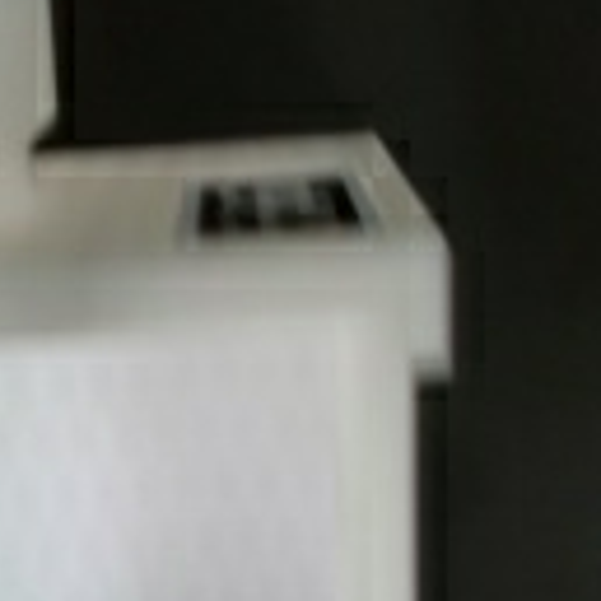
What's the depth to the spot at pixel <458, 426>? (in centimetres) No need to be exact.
12
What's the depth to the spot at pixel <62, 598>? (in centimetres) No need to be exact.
12
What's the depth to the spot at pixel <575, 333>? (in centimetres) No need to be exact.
12
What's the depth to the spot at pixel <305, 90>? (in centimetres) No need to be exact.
11
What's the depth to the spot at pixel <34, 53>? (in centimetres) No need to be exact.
9
